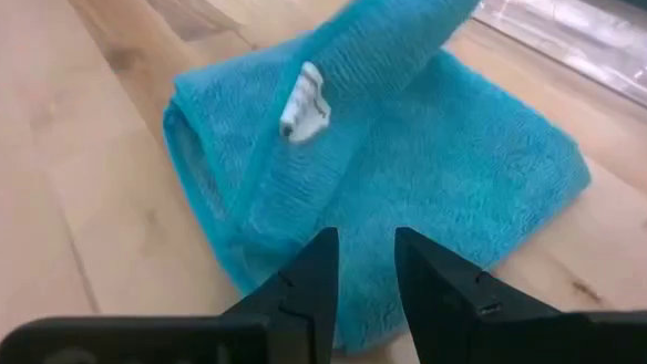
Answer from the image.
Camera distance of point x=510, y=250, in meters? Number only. 0.136
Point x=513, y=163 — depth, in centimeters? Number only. 15.1
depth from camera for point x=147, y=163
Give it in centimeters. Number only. 15.8
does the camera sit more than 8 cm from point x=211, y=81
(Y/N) Y.
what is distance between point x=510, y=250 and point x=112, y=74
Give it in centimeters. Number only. 21.2
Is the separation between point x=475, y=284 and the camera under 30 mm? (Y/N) N.
